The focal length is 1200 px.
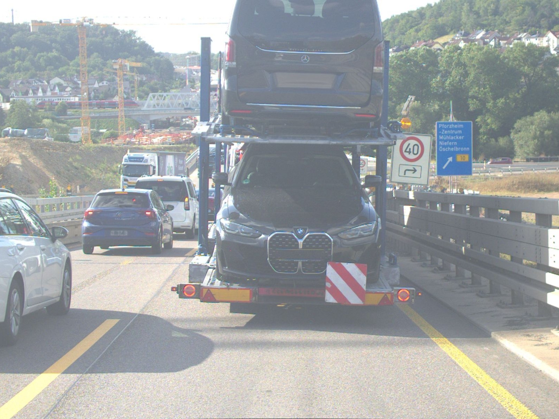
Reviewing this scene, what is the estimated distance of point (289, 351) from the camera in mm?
11140

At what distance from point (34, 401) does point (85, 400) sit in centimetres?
37

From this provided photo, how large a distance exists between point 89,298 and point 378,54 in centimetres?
547

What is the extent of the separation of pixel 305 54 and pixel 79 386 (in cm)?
521

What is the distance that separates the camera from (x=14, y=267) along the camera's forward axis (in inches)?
425

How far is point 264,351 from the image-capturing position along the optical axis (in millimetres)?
11109

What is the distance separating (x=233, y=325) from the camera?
12955 mm

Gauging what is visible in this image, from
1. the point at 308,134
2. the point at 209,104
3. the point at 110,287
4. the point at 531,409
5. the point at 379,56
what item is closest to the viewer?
the point at 531,409

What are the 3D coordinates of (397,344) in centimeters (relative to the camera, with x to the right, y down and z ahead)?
(115, 131, 1164)

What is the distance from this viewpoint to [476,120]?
217 ft

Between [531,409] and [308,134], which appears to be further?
[308,134]

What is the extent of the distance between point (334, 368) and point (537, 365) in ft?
5.73

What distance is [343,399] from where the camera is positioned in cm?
863

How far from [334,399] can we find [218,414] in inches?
40.2

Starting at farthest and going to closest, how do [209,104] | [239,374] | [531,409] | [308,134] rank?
[209,104], [308,134], [239,374], [531,409]

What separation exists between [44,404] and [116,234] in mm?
17165

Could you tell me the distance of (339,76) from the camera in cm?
1295

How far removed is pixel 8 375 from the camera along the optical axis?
958 cm

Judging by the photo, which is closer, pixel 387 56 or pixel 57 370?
pixel 57 370

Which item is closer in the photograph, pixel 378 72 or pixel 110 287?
pixel 378 72

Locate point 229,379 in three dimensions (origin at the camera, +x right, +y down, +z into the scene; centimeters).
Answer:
(-40, 134, 951)

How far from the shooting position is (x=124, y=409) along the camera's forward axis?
821 centimetres

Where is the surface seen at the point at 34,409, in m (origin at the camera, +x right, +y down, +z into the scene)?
(-1.67, 1.36, 8.18)
